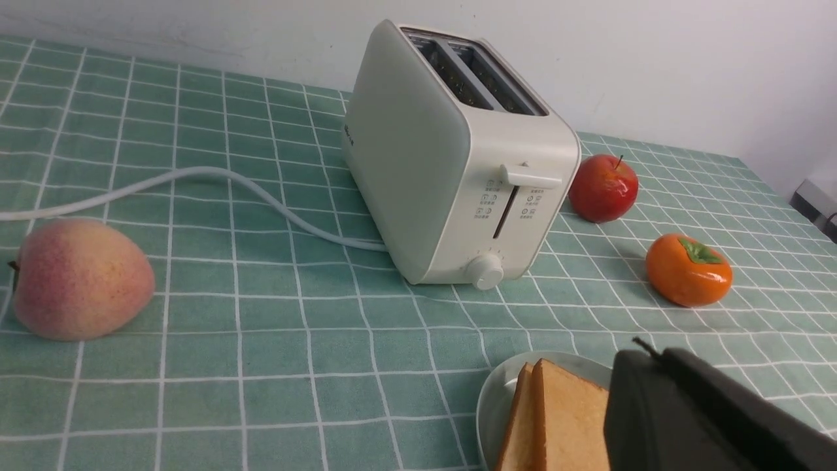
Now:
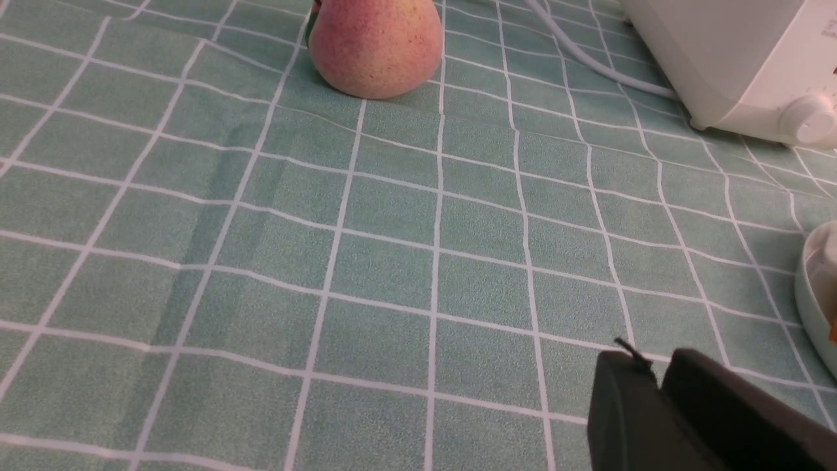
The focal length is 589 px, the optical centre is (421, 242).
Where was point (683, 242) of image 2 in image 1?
[388, 411]
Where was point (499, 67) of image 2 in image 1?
[228, 256]
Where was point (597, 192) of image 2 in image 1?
[317, 378]
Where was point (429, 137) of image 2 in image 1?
[151, 364]
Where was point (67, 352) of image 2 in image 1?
out of view
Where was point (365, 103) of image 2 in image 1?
[82, 344]
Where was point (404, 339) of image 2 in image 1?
out of view
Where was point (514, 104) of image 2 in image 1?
[241, 299]
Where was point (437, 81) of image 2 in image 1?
[162, 292]
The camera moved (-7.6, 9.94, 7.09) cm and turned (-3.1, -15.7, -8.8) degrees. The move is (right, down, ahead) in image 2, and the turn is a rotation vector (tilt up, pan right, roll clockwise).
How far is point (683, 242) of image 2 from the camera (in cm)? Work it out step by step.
In image 1: (388, 411)
Lens distortion: small
With the camera's turn undone = (388, 411) rotated by (3.1, 15.7, 8.8) degrees = (527, 385)
Disparity in x = 527 - 683 = -156 px
Pixels from centre = 527 - 421 = 106 px
Depth = (focal length * move right - pixels from centre * move ahead) / disparity = (589 * (-7.6) - 106 * 7.09) / (-156) = (-4476.4 - 751.54) / (-156) = -5227.94 / (-156) = 33.5 cm
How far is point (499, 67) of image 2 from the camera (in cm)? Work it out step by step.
In image 1: (228, 256)
Lens distortion: small
With the camera's turn undone = (228, 256) rotated by (3.1, 15.7, 8.8) degrees = (398, 208)
Disparity in y = 208 - 67 = 141 px
Pixels from centre = 208 - 242 = -34 px
Depth = (focal length * move down - pixels from centre * move ahead) / disparity = (589 * 9.94 - (-34) * 7.09) / 141 = (5854.66 - (-241.06)) / 141 = 6095.72 / 141 = 43.2 cm
